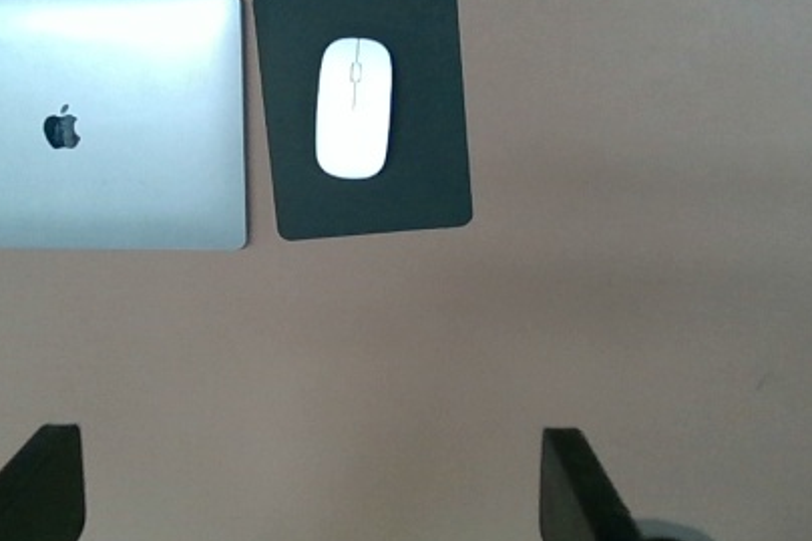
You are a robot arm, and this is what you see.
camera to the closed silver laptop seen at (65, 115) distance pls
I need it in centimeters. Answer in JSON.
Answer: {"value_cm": 63.9}
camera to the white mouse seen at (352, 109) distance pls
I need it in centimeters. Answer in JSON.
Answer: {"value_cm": 62.3}
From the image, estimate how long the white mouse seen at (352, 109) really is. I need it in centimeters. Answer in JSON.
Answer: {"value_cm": 11.1}
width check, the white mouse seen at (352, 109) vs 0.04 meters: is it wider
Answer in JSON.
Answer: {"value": true}
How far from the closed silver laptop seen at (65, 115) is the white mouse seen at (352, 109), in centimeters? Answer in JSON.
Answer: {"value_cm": 23.7}
